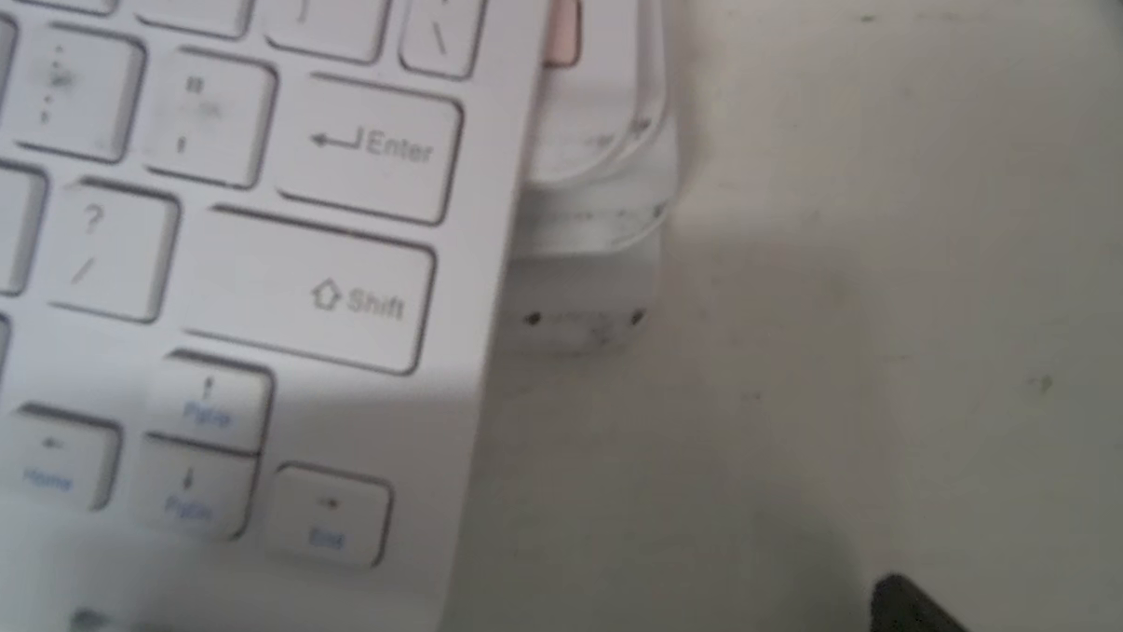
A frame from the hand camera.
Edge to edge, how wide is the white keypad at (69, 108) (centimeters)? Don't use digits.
Two centimetres
